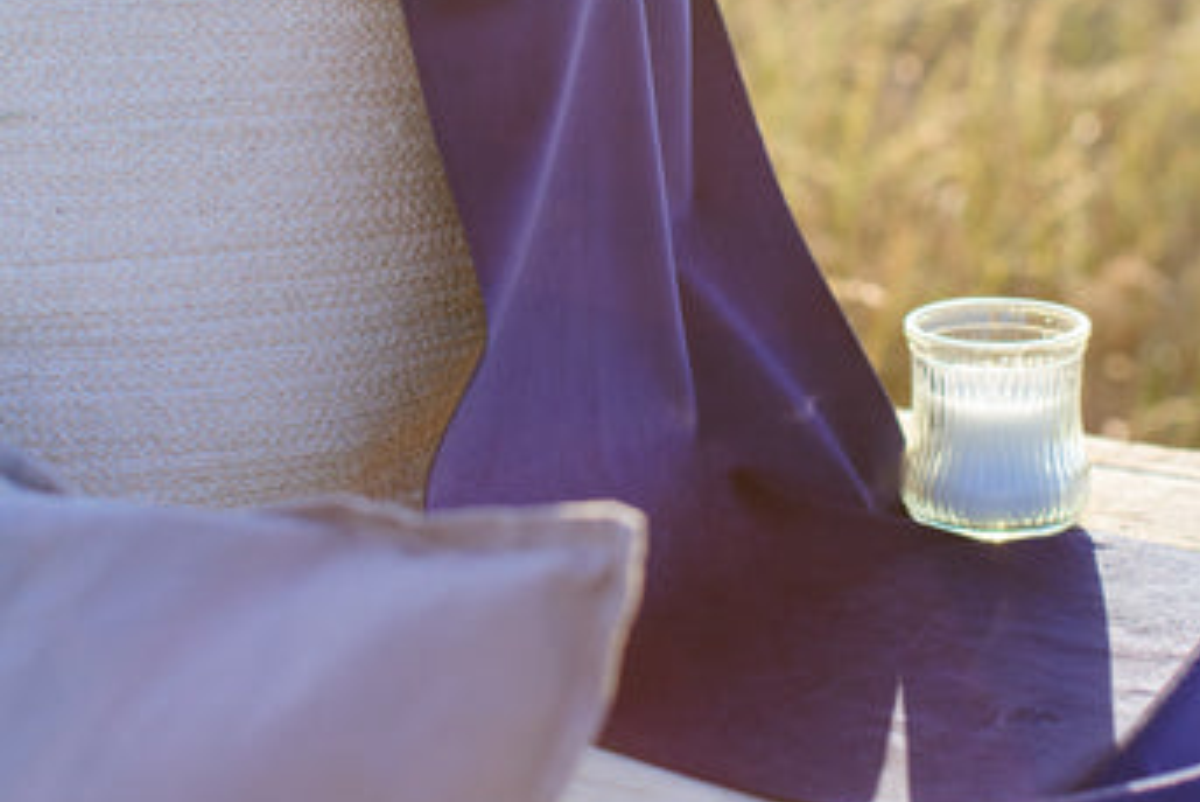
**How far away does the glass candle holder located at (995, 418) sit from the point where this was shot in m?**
1.170

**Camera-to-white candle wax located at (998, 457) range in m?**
1.173

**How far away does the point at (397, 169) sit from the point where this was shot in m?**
1.147

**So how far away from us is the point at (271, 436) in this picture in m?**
1.132

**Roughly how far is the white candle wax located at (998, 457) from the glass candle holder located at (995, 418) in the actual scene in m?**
0.015

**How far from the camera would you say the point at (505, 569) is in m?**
0.818

